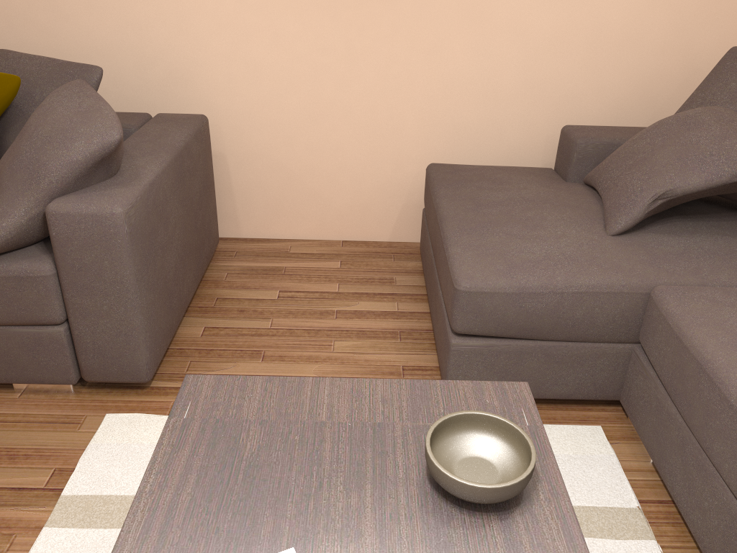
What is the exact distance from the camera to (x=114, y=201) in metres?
2.06

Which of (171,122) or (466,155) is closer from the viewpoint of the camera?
(171,122)

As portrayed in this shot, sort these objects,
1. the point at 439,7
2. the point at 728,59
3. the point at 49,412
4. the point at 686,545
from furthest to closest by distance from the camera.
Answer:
the point at 439,7
the point at 728,59
the point at 49,412
the point at 686,545

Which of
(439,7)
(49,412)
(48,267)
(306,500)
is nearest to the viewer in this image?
(306,500)

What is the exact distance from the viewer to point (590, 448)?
2195mm

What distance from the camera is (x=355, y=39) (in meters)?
3.15

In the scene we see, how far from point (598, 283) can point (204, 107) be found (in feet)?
7.20

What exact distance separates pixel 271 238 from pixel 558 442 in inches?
80.4

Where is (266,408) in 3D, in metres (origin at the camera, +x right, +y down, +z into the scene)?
(-0.24, 0.31, 1.48)

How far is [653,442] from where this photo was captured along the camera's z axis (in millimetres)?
2070

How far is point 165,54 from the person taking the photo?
3185 mm

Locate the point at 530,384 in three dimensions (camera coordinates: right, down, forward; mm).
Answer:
(589, 393, 2316)

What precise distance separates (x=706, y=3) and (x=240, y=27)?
226 cm

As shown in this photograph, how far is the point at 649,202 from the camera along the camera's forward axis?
2294mm

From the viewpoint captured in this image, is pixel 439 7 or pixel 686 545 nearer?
pixel 686 545

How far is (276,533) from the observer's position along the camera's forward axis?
3.85ft

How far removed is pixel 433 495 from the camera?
127 cm

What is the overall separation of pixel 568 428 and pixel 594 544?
497 millimetres

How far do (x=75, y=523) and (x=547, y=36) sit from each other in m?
2.88

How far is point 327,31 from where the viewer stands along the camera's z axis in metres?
3.14

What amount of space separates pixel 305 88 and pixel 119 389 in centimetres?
174

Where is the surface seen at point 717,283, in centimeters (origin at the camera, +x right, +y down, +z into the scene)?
(117, 2, 214)

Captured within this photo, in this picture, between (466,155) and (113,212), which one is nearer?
(113,212)
